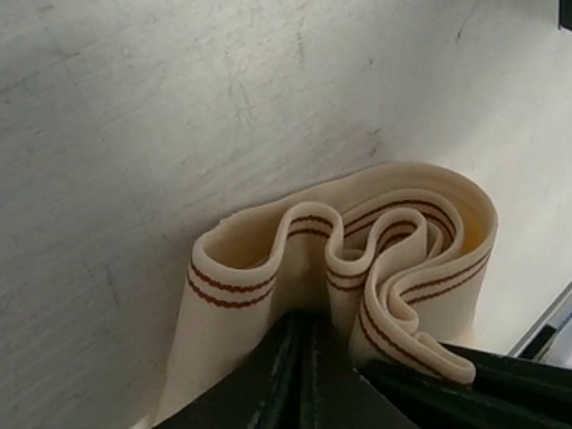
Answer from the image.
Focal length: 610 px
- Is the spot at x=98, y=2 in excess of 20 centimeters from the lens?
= Nope.
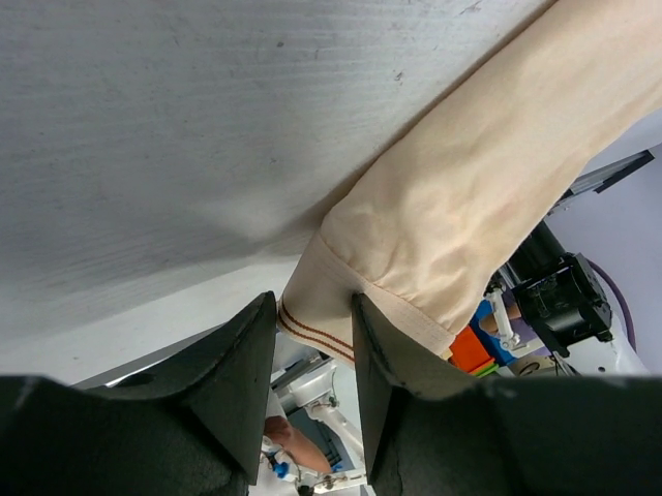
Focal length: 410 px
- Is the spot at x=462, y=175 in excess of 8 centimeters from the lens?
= Yep.
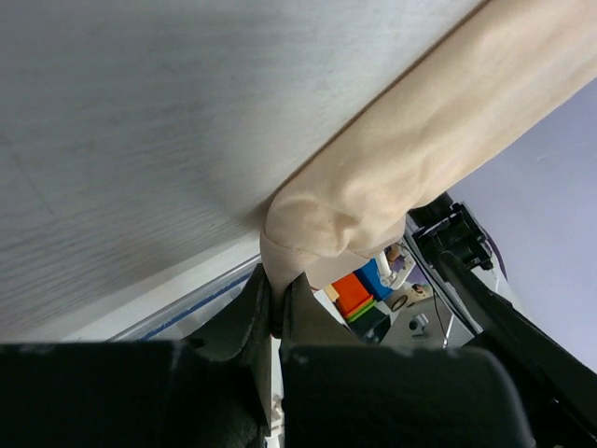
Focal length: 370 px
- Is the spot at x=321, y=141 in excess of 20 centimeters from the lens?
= Nope.
